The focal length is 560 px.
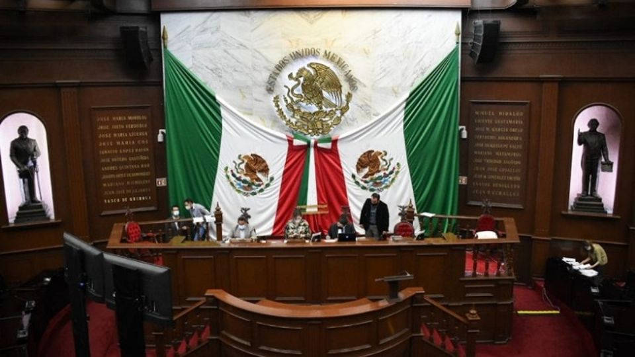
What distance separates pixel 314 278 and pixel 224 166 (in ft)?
10.5

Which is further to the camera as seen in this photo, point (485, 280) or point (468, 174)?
point (468, 174)

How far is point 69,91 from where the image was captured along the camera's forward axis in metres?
9.49

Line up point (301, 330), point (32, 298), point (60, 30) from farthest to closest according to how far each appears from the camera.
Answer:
1. point (60, 30)
2. point (32, 298)
3. point (301, 330)

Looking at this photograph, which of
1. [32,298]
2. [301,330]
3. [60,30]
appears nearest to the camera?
[301,330]

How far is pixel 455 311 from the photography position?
7.95 meters

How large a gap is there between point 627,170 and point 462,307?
3.96 metres

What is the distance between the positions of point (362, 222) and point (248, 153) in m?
2.49

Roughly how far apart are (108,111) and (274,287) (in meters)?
4.53

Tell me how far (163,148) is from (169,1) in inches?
103

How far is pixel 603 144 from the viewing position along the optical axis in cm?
949

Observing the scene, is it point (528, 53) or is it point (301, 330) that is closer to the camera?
point (301, 330)

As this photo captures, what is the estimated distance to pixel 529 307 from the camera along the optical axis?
8.92 metres

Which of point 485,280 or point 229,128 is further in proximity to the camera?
point 229,128

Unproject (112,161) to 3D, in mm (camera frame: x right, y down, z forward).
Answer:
(-3653, -301, 10039)

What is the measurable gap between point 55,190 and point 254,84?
389cm

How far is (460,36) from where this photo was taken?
9969 mm

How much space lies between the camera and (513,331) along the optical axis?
26.6 ft

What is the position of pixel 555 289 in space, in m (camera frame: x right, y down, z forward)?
(3.71, 1.74, 8.79)

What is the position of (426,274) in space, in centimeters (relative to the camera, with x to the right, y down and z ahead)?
(154, 136, 793)

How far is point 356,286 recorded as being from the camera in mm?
8023

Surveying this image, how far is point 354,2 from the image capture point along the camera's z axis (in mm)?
9781

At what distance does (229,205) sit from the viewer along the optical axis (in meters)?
10.3
